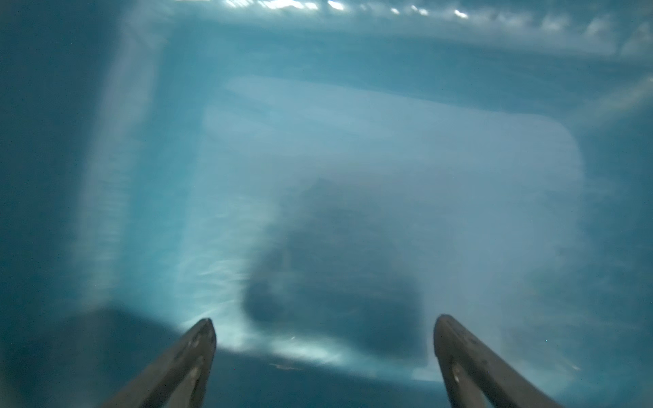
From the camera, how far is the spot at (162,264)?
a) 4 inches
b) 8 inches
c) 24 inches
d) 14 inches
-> a
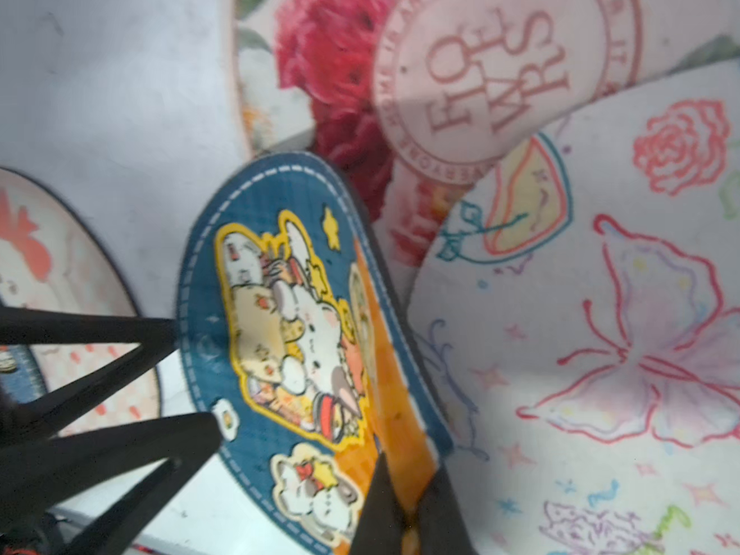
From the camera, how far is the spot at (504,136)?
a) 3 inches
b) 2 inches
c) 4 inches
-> c
